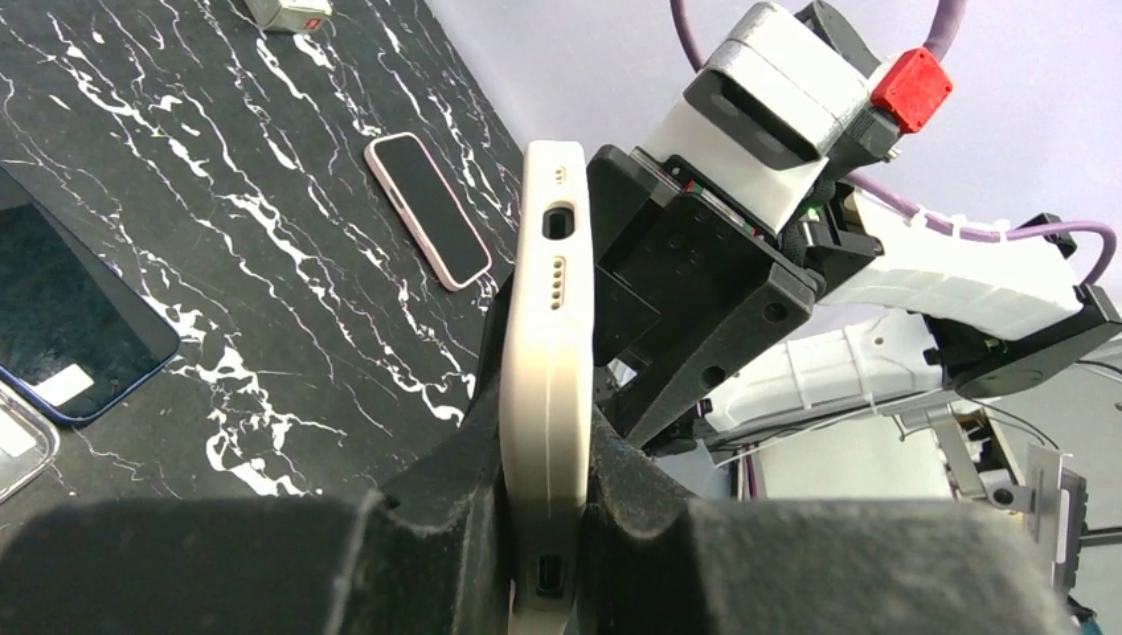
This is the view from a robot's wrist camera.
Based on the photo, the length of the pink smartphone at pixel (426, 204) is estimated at 15.1 cm.
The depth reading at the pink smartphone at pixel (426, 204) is 52.9 cm.
